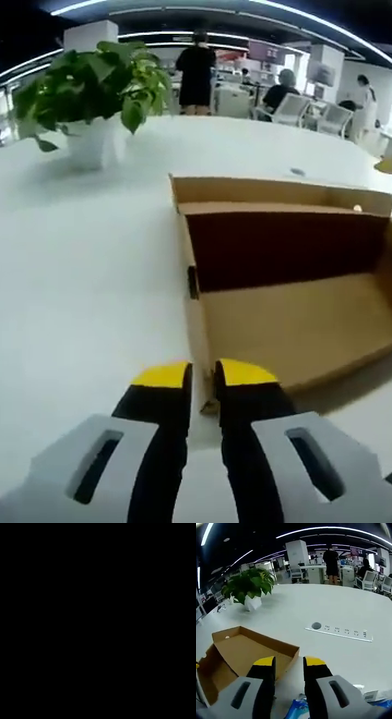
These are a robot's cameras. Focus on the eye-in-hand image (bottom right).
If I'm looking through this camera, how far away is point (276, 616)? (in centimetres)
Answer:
44.3 centimeters.
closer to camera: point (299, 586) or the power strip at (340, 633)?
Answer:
The power strip at (340, 633).
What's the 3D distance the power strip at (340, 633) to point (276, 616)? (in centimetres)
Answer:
31.2 centimeters.
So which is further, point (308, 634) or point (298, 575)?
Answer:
Point (298, 575).
